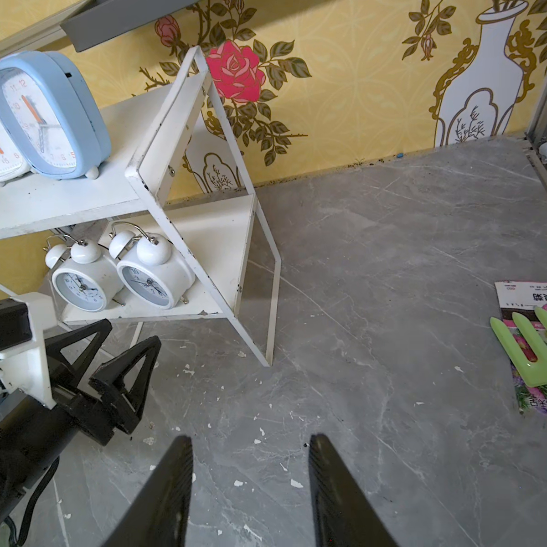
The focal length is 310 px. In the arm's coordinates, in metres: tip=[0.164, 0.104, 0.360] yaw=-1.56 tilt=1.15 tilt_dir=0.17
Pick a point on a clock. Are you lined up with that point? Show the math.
Clock: at (41, 97)
Going straight down, the gripper lands at: (346, 512)
Gap right in the image: about -0.166 m
Gap up in the image: about 0.247 m
Image right, in the arm's axes = (cos(yaw), sin(yaw)) = (cos(-1.56), sin(-1.56)) = (0.011, -1.000)
Image up, in the arm's axes = (-sin(yaw), cos(yaw)) = (1.000, 0.011)
Move = gap right * image right + gap up * image up = -0.166 * (0.011, -1.000) + 0.247 * (1.000, 0.011) = (0.245, 0.169) m
New position = tip + move = (0.164, 0.104) + (0.245, 0.169) = (0.409, 0.273) m
Distance to move = sqrt(0.245^2 + 0.169^2) = 0.298 m
Lined up (within 0.02 m)? 0.298 >= 0.02, so no
